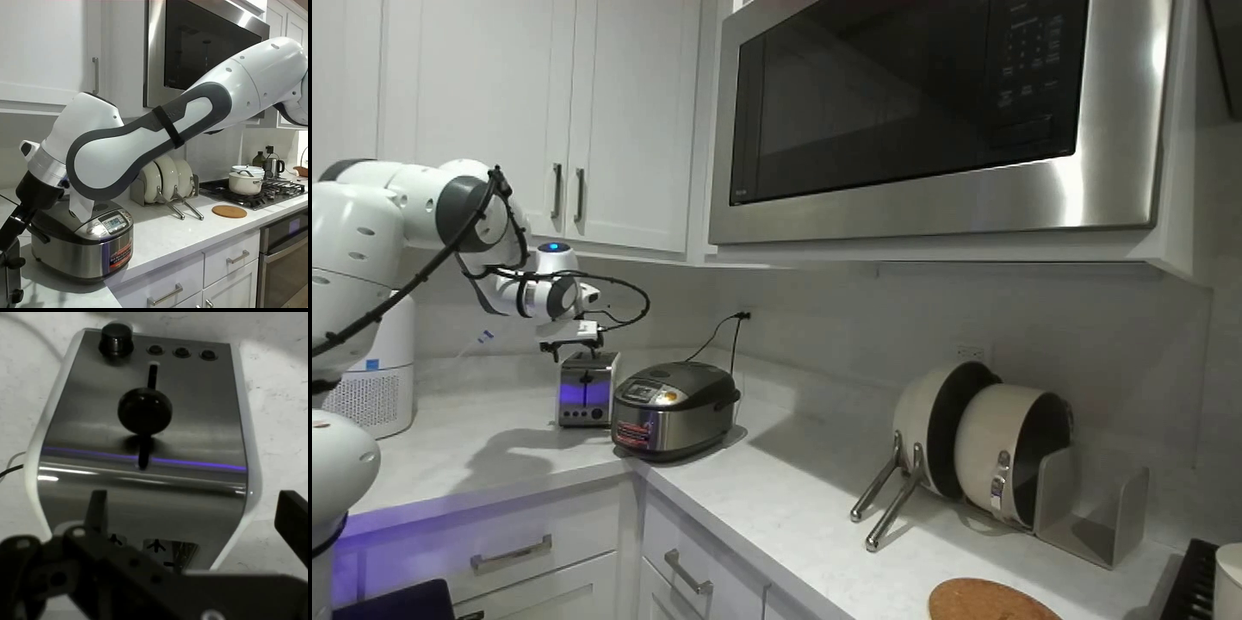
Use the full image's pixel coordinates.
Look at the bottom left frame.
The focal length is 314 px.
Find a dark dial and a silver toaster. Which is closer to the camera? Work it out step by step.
Dark dial: at (115, 340), depth ≈ 24.8 cm
Silver toaster: at (190, 440), depth ≈ 20.8 cm
Comparison: 20.8 < 24.8
Closer to the camera: silver toaster
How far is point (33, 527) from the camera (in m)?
0.683
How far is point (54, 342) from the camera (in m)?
0.322
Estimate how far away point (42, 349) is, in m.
0.331
